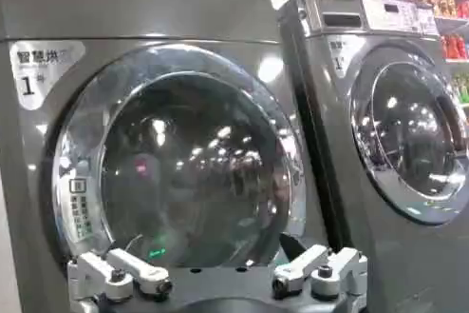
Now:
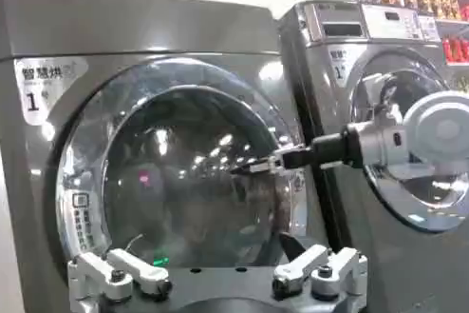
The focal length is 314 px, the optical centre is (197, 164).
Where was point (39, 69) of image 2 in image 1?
[35, 53]
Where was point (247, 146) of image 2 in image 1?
[246, 138]
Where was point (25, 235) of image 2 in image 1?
[19, 222]
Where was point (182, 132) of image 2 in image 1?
[181, 122]
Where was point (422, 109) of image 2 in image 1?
moved
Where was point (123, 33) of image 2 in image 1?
[122, 18]
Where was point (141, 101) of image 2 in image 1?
[139, 87]
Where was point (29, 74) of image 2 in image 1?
[25, 57]
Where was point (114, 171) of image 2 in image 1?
[111, 161]
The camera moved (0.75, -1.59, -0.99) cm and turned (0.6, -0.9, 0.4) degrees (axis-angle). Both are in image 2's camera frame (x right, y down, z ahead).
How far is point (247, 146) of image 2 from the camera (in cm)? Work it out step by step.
Same point in image 1: (246, 138)
Lens distortion: small
Corrected for the turn = (246, 138) rotated by (-0.6, 0.9, -0.4) degrees = (251, 141)
Parallax in y = 141 - 146 = -5 px, too small to triangulate
Depth ~ 67.3 cm
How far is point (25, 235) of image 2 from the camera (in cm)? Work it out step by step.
Same point in image 1: (19, 222)
Lens distortion: small
Corrected for the turn = (19, 222) rotated by (-0.6, 0.9, -0.4) degrees = (26, 226)
Parallax in y = 226 - 235 = -9 px, too small to triangulate
Depth ~ 51.7 cm
